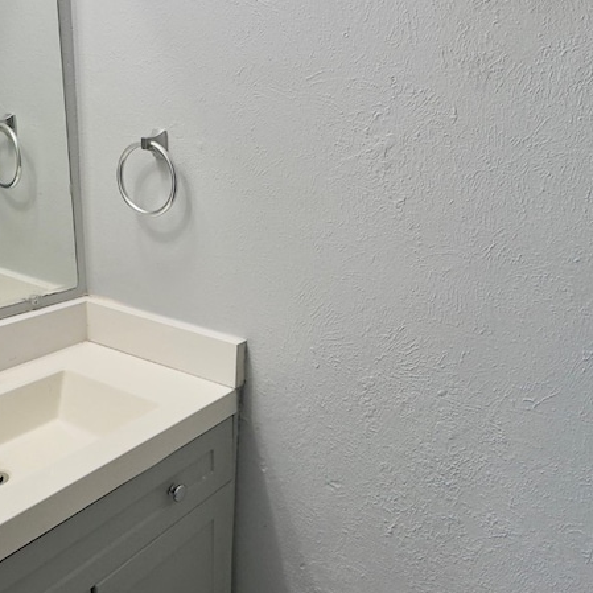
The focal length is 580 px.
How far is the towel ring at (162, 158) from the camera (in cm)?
116.9
